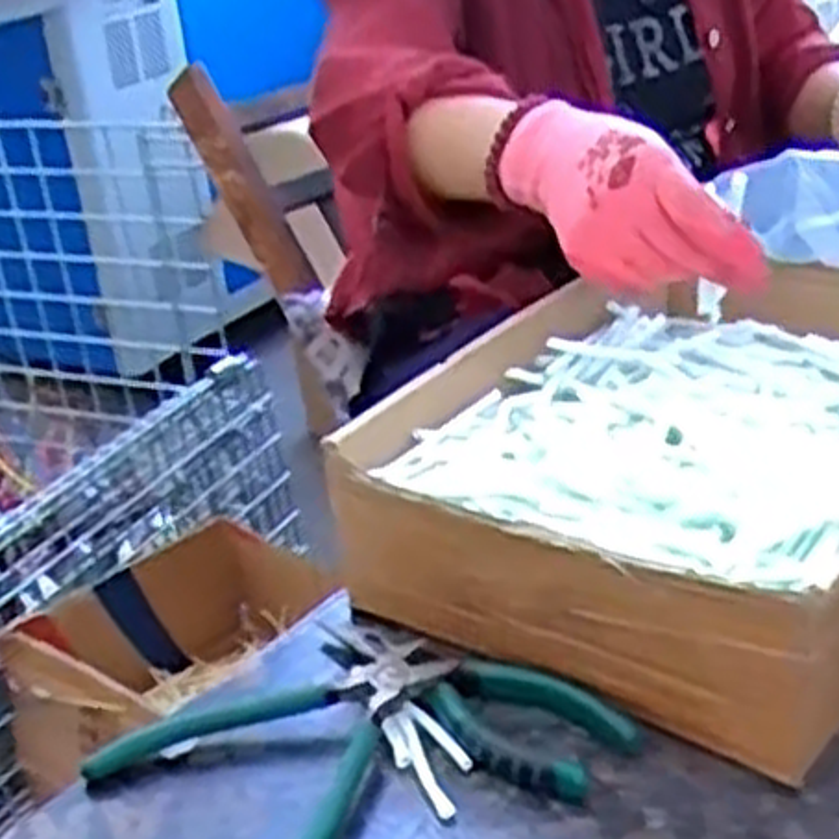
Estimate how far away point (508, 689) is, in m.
0.548
